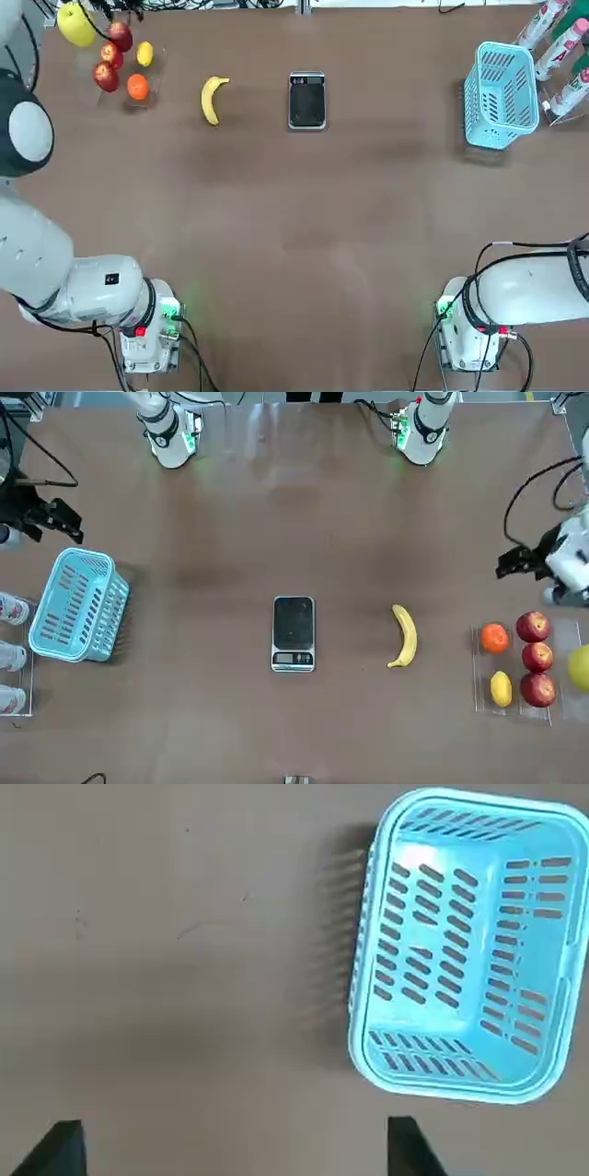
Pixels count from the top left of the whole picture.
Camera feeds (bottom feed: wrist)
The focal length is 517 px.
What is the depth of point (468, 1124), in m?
0.629
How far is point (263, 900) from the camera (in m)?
0.596
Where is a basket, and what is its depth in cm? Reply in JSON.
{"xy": [468, 958], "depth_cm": 60.4}
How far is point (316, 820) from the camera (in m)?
0.588
